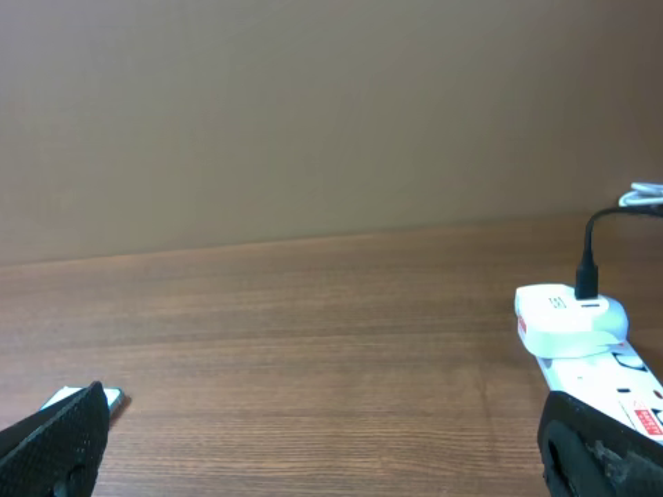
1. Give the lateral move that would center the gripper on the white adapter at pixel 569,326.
6.6 in right.
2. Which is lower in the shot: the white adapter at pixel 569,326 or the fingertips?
In the shot, the fingertips appear lower than the white adapter at pixel 569,326.
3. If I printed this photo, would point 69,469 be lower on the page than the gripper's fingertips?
Yes.
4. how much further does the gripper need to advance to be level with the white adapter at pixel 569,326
The white adapter at pixel 569,326 is 7.4 in ahead.
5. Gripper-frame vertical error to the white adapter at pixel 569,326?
You'd move 4.2 in down.
